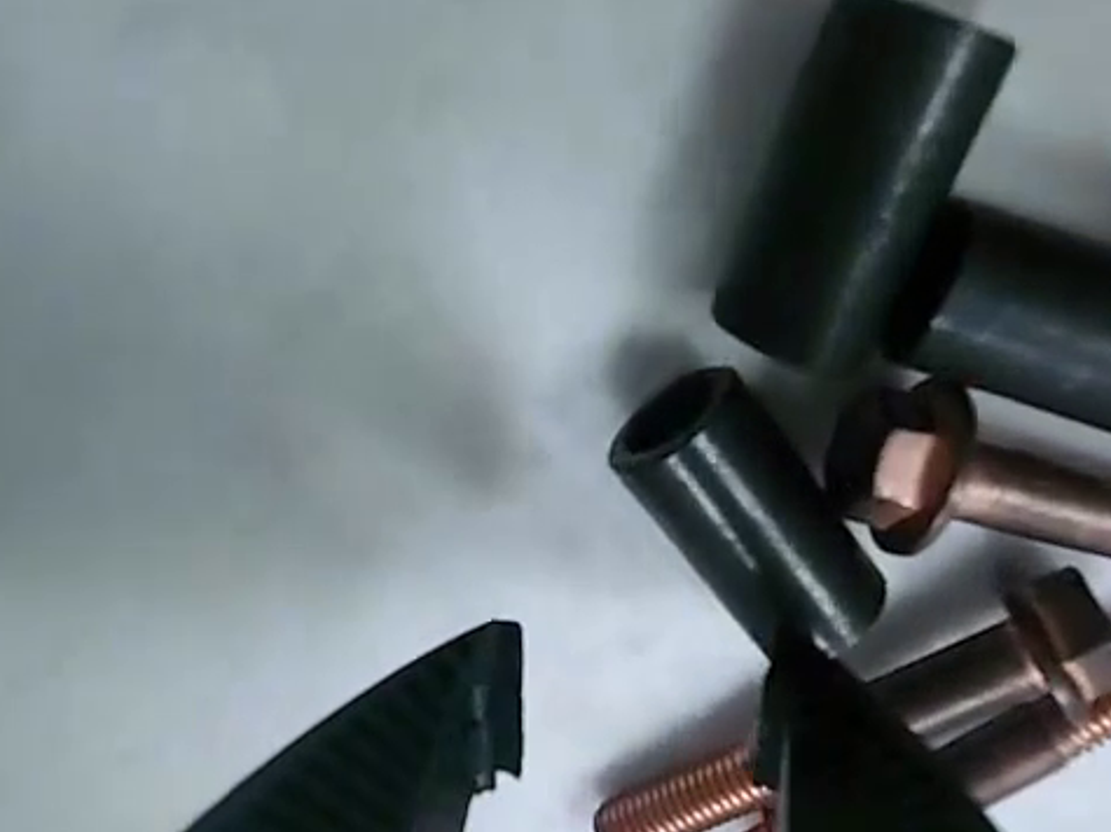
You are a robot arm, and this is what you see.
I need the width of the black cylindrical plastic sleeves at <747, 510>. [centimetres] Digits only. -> 1.8
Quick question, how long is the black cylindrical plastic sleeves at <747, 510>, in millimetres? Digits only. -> 39
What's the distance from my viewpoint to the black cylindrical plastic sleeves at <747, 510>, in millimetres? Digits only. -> 120
